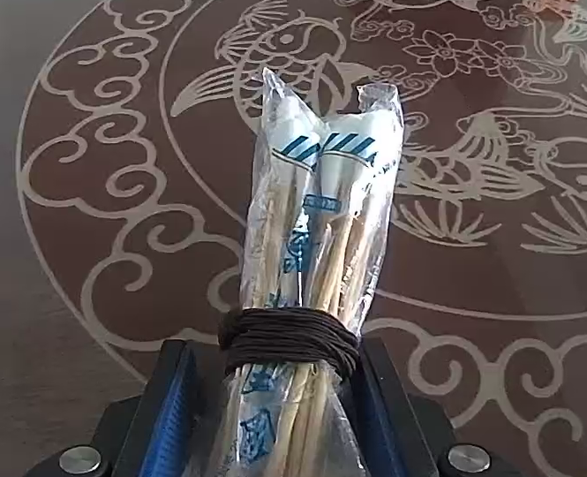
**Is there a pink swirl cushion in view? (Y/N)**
N.

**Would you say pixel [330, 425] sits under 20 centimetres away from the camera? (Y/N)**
Y.

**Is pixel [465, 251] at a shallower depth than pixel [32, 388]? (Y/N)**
N.

